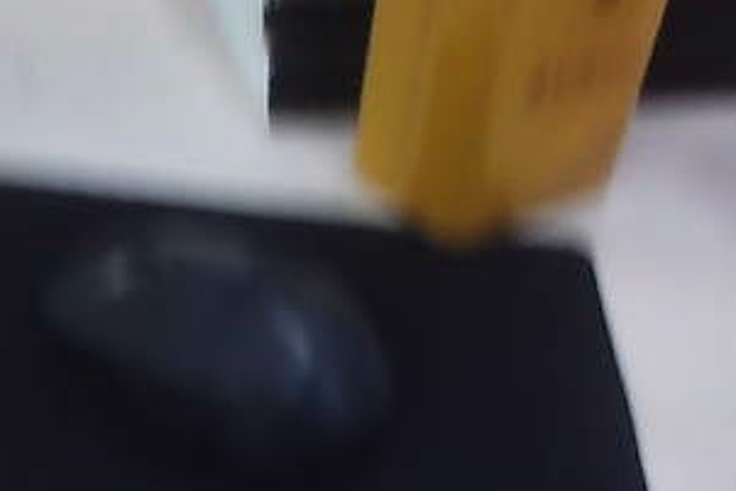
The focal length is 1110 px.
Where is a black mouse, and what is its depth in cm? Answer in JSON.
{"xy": [233, 345], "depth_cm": 26.9}
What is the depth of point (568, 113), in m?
0.361
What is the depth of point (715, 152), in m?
0.431
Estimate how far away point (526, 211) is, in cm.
37.9
